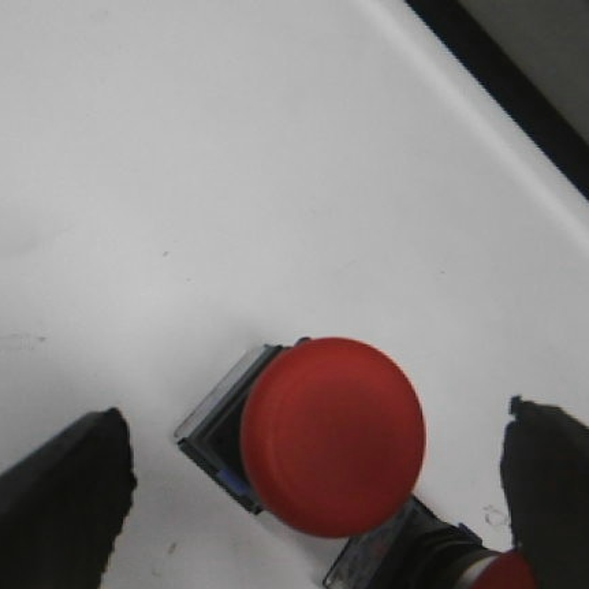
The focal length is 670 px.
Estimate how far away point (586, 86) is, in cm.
23.2
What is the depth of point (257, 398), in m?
0.129
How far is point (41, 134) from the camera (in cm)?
19.3
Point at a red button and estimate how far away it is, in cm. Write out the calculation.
Position in the image: (332, 437)
Edges: (332, 338), (332, 536)
Size in pixels = 536 - 338 = 198 px
Real size ≈ 3.8 cm
Distance from the camera = focal length × real size / size in pixels = 670 × 3.8 / 198 = 12.9 cm
